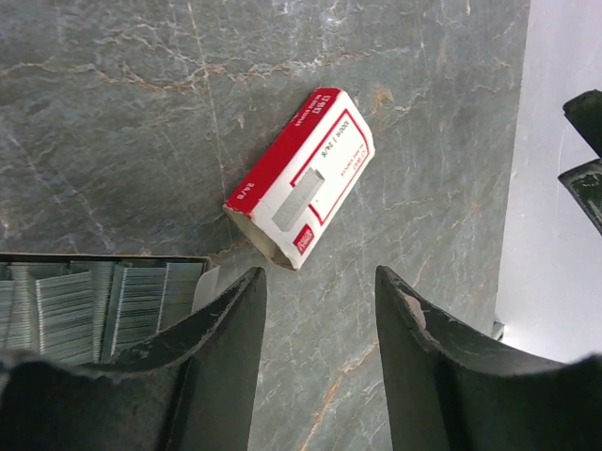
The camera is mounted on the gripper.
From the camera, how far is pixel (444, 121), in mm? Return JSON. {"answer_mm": 274}
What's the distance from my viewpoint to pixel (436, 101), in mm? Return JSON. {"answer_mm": 261}
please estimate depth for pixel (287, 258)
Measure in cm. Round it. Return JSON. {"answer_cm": 16}
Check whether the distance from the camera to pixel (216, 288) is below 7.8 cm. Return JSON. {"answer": false}
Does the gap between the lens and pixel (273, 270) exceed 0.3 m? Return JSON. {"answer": false}
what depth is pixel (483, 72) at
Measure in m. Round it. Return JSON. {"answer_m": 0.31}
